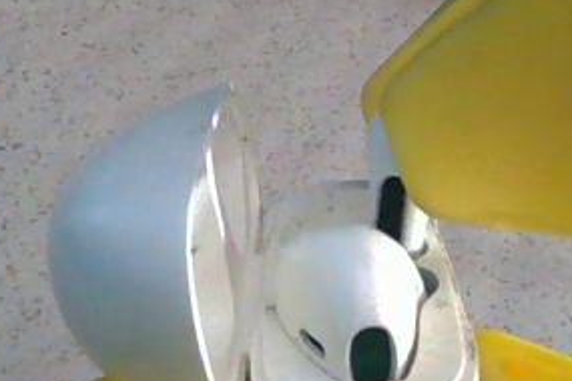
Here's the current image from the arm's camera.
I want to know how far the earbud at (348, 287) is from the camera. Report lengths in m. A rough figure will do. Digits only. 0.07
